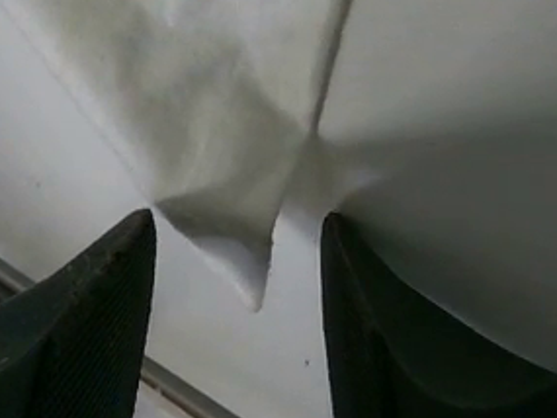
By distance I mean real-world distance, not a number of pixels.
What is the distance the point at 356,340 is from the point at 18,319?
0.044 m

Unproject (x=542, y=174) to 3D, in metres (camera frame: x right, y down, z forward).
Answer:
(0.034, -0.005, 0.099)

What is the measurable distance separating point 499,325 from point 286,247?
0.056 metres

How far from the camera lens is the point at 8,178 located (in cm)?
34.2

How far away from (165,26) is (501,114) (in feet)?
0.229

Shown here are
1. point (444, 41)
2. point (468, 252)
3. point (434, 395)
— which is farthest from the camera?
point (468, 252)

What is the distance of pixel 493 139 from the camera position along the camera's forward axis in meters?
0.102

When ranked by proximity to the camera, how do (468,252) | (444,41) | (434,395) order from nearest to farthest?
(434,395), (444,41), (468,252)

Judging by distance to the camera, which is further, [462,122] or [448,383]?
[462,122]

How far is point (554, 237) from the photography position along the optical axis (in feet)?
0.344

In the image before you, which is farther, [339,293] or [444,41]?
[339,293]

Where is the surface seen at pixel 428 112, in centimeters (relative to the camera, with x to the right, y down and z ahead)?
(2.1, -1.4, 10.8)

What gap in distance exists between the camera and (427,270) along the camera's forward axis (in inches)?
5.22

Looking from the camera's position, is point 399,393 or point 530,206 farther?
point 530,206

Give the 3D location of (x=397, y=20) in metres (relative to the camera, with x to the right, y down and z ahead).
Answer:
(0.016, -0.026, 0.102)

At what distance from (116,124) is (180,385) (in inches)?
6.92

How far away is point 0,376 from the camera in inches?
2.98

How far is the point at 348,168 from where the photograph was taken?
0.133m

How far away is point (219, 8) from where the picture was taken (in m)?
0.129

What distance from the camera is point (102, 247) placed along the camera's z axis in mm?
128

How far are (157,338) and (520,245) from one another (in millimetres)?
209

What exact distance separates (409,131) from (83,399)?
59mm

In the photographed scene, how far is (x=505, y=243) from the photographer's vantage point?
0.370 ft
